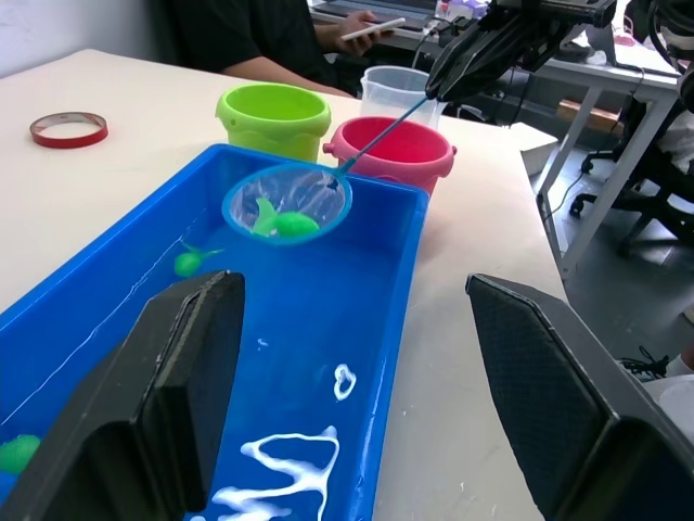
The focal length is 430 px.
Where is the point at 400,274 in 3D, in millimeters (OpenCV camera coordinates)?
(35, 10, 269)

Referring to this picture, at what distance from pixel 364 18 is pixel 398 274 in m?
0.914

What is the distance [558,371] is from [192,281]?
65 millimetres

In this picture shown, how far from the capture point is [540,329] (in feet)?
0.226

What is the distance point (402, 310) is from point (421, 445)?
82 millimetres

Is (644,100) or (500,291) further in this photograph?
(644,100)

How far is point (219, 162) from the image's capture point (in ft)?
1.230

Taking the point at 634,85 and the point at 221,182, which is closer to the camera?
the point at 221,182

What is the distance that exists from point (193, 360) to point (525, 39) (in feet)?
1.004

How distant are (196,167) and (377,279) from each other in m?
0.175

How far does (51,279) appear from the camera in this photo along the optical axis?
236 mm

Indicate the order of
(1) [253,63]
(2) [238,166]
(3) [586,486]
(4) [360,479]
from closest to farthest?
(3) [586,486]
(4) [360,479]
(2) [238,166]
(1) [253,63]

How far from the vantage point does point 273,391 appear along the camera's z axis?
265 millimetres

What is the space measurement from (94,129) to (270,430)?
493mm

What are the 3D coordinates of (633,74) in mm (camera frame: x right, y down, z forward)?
(663, -422, 960)

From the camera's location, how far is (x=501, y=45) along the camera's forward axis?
10.76 inches

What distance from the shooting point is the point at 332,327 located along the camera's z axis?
31.3 centimetres

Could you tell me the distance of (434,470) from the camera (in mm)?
242

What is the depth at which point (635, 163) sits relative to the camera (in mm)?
1035

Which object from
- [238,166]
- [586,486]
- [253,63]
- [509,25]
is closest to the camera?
[586,486]

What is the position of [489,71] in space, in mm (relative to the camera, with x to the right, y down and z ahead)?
(94, -122, 275)

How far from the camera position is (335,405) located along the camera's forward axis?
0.864 feet

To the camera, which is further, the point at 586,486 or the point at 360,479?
the point at 360,479
